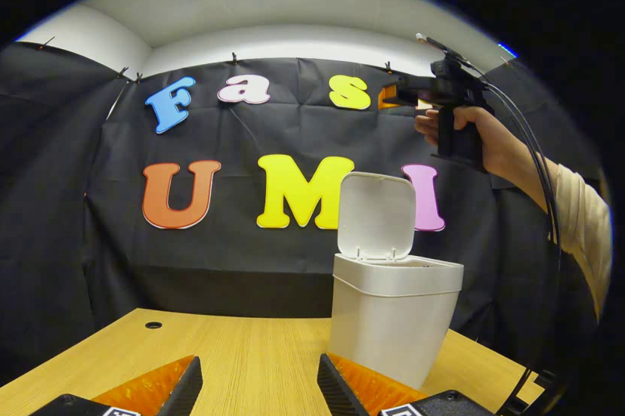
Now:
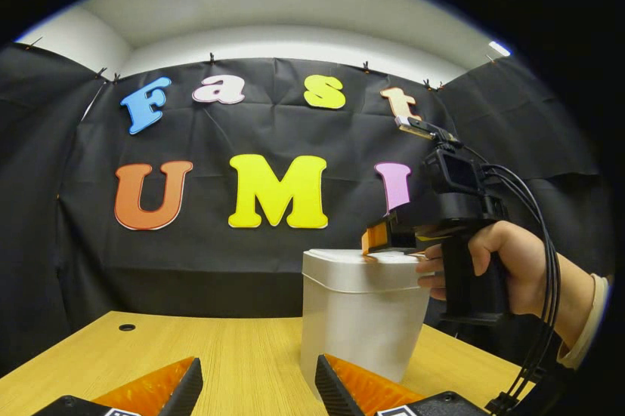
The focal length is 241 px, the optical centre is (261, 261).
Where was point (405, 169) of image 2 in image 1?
[432, 171]
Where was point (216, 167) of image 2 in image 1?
[244, 167]
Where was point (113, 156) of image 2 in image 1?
[140, 155]
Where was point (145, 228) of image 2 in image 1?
[174, 227]
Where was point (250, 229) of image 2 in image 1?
[279, 230]
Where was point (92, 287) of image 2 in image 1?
[119, 285]
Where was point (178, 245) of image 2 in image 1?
[207, 244]
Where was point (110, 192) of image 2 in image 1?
[138, 190]
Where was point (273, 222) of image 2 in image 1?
[302, 223]
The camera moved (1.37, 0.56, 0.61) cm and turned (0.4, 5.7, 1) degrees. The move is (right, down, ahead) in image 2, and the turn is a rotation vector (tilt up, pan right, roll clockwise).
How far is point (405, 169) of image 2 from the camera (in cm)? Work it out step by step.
Match in image 1: (432, 171)
Lens distortion: too large to triangulate
Depth by eye ≈ 73.4 cm
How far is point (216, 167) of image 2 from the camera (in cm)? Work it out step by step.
Match in image 1: (244, 167)
Lens distortion: too large to triangulate
Depth by eye ≈ 75.6 cm
